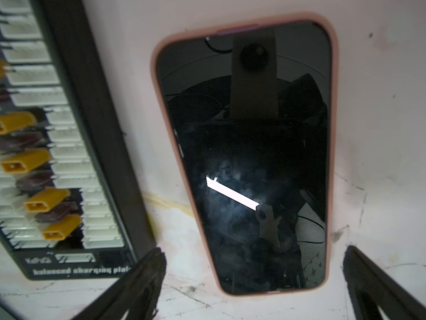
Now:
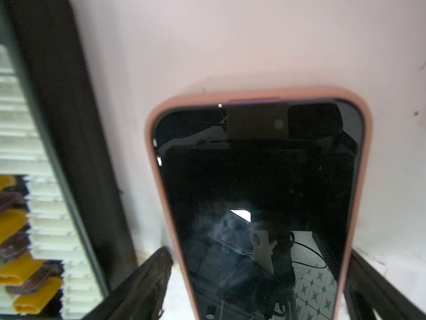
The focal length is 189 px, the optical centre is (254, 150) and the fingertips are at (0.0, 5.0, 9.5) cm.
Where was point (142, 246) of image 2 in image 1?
[146, 186]
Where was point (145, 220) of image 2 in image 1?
[146, 159]
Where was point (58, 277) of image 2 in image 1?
[77, 213]
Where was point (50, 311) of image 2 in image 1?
[74, 241]
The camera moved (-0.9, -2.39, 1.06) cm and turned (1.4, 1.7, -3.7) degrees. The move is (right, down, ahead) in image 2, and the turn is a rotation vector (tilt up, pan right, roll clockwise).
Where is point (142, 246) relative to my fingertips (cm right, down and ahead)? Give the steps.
Same point in image 1: (146, 186)
Lens distortion: small
Corrected for the turn = (146, 186) rotated by (-1.4, -1.7, 3.7) degrees = (136, 184)
Parallax in y = 184 - 246 = -62 px
Pixels from centre = 184 - 150 = 34 px
Depth = (focal length * move down - pixels from centre * move ahead) / parallax = (189 * (-2.39) - 34 * 1.06) / (-62) = (-451.71 - 36.04) / (-62) = -487.75 / (-62) = 7.9 cm
Right of the camera ≈ -4.7 cm
Down from the camera ≈ 3.7 cm
Offset = (right, down, depth) - fingertips = (-4.7, 3.7, 7.9) - (0.0, 5.0, 9.5) = (-4.7, -1.3, -1.6) cm
Would the fingertips close on that exact spot? no
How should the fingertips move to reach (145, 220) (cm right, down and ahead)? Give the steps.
Same point in image 1: (146, 159)
Lens distortion: small
Corrected for the turn = (146, 159) rotated by (-1.4, -1.7, 3.7) degrees = (138, 157)
Parallax in y = 157 - 220 = -63 px
Pixels from centre = 157 - 150 = 7 px
Depth = (focal length * move down - pixels from centre * move ahead) / parallax = (189 * (-2.39) - 7 * 1.06) / (-63) = (-451.71 - 7.42) / (-63) = -459.13 / (-63) = 7.3 cm
Right of the camera ≈ -4.2 cm
Down from the camera ≈ 2.5 cm
Offset = (right, down, depth) - fingertips = (-4.2, 2.5, 7.3) - (0.0, 5.0, 9.5) = (-4.2, -2.5, -2.2) cm
Would the fingertips close on that exact spot? no
